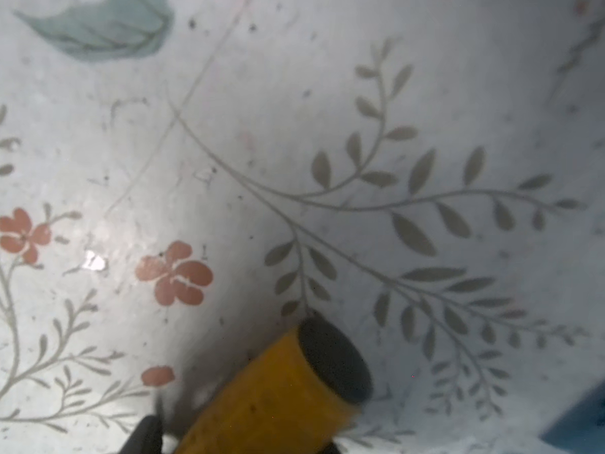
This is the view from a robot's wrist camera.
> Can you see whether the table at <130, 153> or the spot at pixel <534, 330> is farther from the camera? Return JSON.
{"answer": "spot at pixel <534, 330>"}
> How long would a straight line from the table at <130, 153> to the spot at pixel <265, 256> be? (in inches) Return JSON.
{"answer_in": 1.4}
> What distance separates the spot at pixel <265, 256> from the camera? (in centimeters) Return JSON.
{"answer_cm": 7.7}
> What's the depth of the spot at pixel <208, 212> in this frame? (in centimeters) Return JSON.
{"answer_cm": 7.1}
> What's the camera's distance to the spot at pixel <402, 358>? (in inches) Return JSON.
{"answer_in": 3.6}
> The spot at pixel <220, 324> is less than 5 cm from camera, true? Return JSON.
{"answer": false}
